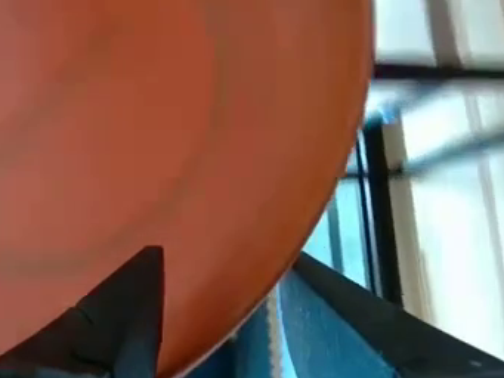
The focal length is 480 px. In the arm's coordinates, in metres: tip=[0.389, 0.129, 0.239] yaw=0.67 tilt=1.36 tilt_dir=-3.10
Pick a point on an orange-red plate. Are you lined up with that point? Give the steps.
Orange-red plate: at (12, 43)
Going straight down, the gripper lands: right of the image
Gap right in the image ≈ -0.049 m
Gap up in the image ≈ 0.080 m
Image right, in the arm's axes = (cos(yaw), sin(yaw)) = (cos(0.67), sin(0.67)) = (0.784, 0.621)
Image up, in the arm's axes = (-sin(yaw), cos(yaw)) = (-0.621, 0.784)
Move = gap right * image right + gap up * image up = -0.049 * (0.784, 0.621) + 0.080 * (-0.621, 0.784) = (-0.088, 0.032) m
Target = tip + move = (0.389, 0.129) + (-0.088, 0.032) = (0.301, 0.161) m
Distance to move = sqrt((-0.088)^2 + 0.032^2) = 0.094 m
Lined up (within 0.02 m)? 0.094 >= 0.02, so no
